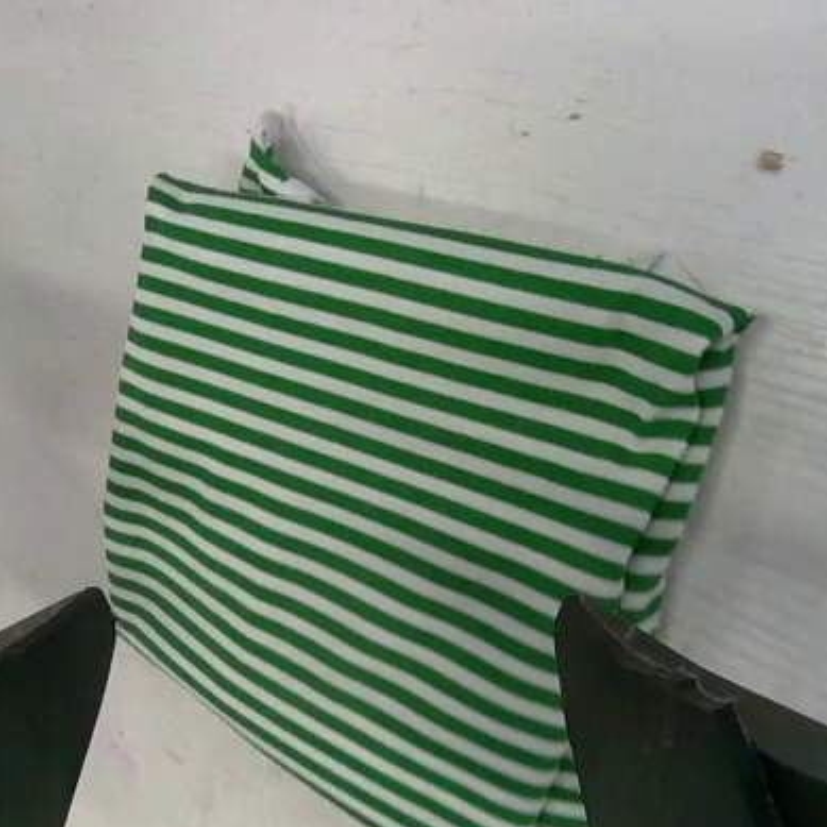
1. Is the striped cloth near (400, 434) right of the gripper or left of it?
right
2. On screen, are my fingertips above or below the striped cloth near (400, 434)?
below
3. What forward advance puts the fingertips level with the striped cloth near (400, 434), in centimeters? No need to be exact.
9
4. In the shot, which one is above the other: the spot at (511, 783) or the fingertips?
the fingertips
